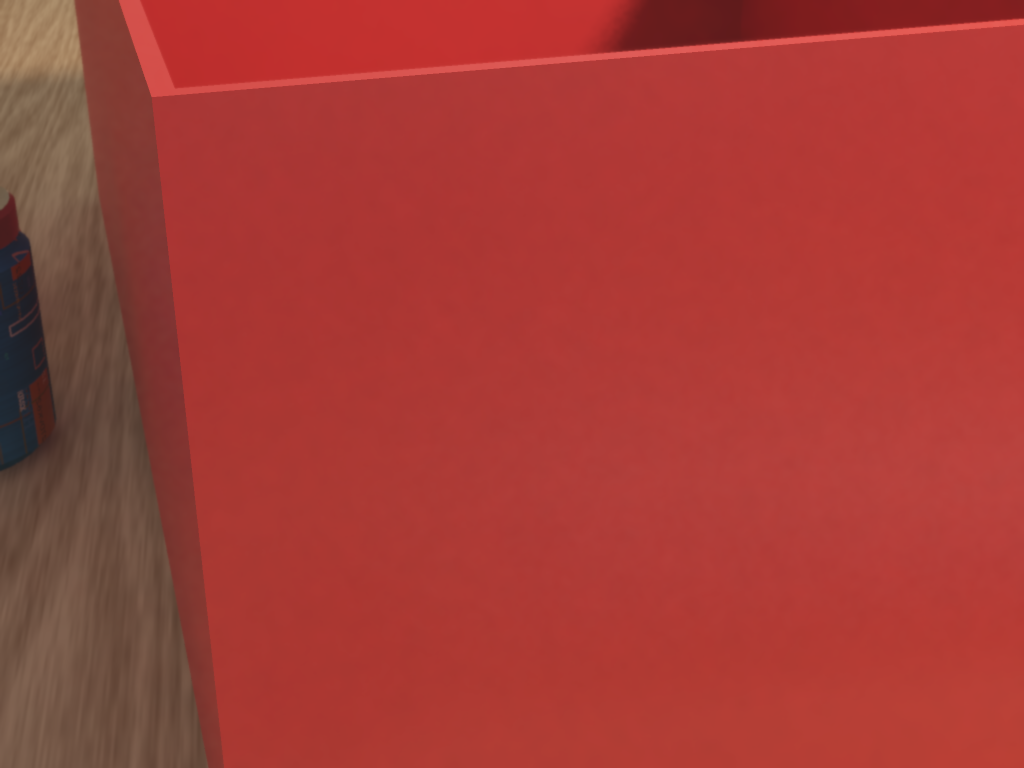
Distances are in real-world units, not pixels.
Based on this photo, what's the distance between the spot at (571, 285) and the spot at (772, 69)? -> about 62 mm
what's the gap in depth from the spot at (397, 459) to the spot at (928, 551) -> about 56 mm
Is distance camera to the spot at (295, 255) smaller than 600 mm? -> yes
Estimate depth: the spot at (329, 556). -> about 354 mm
